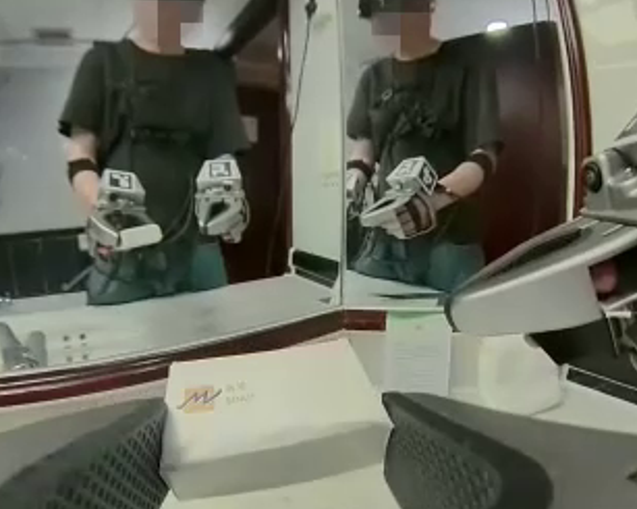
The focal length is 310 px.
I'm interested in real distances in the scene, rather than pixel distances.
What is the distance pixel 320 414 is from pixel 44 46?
101.21 inches

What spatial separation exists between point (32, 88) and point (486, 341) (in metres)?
2.679

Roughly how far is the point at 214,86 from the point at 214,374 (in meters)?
0.928

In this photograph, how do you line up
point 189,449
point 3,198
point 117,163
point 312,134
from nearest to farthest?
point 189,449, point 117,163, point 312,134, point 3,198

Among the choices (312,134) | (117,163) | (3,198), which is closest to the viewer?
(117,163)

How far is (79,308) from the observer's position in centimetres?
75.1

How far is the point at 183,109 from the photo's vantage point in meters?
0.767

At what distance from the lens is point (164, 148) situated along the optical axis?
2.544 feet

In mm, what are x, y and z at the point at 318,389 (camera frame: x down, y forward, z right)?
(43, 95, 1)

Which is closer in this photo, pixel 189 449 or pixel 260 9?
pixel 189 449

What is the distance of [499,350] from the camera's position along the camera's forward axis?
0.415 meters

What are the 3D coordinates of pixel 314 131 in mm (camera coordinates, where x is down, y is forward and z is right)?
(-374, 913, -7)

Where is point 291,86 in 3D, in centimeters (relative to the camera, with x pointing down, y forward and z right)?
(-56.4, 96.1, -7.9)

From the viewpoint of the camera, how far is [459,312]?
0.163m

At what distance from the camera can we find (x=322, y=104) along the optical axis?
2.837 feet

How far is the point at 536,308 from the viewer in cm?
13.1

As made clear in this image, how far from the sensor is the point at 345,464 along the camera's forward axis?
88 millimetres

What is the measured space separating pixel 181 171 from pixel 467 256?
888 mm

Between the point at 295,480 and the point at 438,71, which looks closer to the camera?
the point at 295,480

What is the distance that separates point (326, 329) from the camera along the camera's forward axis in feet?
1.457

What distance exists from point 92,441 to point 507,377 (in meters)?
0.501

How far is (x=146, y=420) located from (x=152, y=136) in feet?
2.859

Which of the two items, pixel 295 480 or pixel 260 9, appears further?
pixel 260 9
